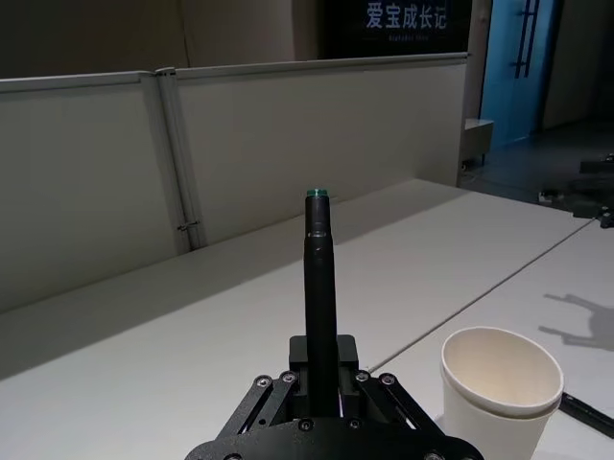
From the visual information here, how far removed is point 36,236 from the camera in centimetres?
64.7

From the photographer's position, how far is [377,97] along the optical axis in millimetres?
1006

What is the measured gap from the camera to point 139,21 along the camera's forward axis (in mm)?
1942

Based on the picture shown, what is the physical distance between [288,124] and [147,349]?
1.876ft

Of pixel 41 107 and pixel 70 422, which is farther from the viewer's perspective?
pixel 41 107

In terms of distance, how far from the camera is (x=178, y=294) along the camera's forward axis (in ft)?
2.00

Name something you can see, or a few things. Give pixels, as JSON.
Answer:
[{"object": "cup", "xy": [499, 394]}, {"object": "pen", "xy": [322, 279]}]

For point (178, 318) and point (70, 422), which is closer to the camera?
point (70, 422)

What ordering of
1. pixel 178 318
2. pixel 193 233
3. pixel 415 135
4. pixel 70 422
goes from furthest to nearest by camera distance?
pixel 415 135 → pixel 193 233 → pixel 178 318 → pixel 70 422

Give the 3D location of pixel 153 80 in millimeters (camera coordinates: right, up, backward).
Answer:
(-272, 270, -667)

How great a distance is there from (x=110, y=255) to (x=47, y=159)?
200 mm

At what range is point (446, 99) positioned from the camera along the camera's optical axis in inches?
46.79

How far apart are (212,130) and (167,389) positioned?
506 millimetres

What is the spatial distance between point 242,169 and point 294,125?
16.4 cm

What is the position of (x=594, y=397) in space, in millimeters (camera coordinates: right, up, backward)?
(326, -186, -424)

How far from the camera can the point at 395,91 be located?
1.04 m

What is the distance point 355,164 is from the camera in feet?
3.41

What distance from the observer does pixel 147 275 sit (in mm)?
659
